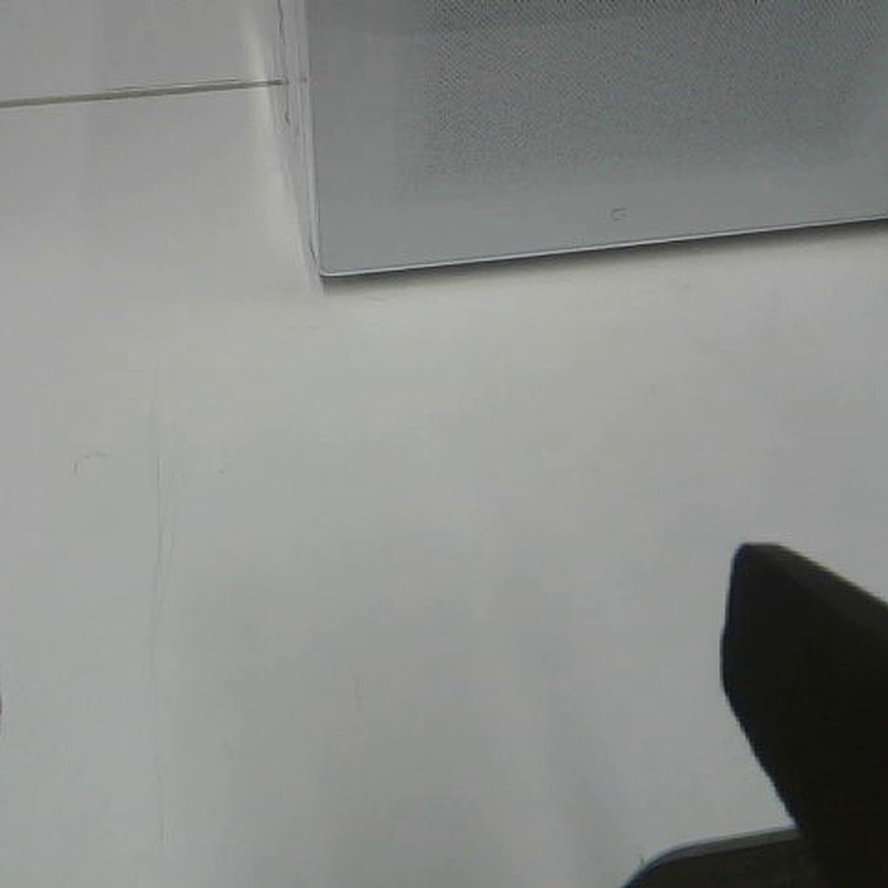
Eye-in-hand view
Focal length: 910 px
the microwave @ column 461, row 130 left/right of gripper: right
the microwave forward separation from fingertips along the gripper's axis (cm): 37
